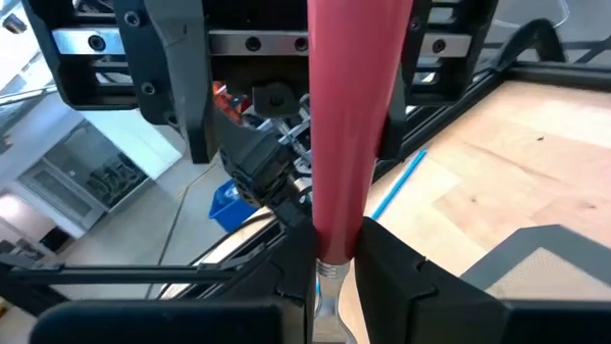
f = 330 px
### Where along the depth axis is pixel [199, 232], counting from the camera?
310.9 cm

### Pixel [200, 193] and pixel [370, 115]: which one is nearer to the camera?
pixel [370, 115]

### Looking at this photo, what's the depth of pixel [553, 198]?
29.7 cm

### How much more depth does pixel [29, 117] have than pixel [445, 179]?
385.3 cm

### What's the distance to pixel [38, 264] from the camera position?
45.7 cm

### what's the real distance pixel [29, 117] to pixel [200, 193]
255.0 cm

